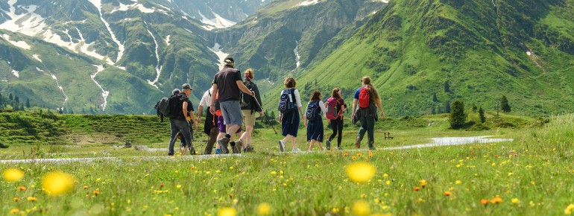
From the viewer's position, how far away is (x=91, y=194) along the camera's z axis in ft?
18.6

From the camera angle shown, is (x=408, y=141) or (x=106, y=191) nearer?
(x=106, y=191)

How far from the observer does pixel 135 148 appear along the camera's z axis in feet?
165

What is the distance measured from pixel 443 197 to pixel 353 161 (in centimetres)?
488

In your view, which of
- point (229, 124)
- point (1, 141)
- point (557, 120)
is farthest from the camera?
point (1, 141)

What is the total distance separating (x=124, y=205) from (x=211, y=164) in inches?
216

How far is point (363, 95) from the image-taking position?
17.2 meters

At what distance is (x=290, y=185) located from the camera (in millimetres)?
6168

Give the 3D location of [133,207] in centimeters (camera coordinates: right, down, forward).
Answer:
(-153, 99, 439)

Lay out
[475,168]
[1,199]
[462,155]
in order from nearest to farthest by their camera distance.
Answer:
[1,199] → [475,168] → [462,155]

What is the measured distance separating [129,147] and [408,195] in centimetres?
6349

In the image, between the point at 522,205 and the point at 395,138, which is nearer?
the point at 522,205

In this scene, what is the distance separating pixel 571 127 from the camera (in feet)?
48.6

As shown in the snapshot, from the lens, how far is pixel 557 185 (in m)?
4.97

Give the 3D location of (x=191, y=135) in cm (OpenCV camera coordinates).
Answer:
(-397, 114, 1841)

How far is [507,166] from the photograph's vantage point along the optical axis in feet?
24.3

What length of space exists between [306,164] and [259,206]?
589cm

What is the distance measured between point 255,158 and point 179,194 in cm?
508

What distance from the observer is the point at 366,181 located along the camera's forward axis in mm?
5621

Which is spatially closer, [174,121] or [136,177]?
[136,177]

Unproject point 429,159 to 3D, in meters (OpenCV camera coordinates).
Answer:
(3.20, 1.14, 9.89)

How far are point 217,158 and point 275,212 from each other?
837cm

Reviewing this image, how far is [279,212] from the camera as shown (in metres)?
3.99
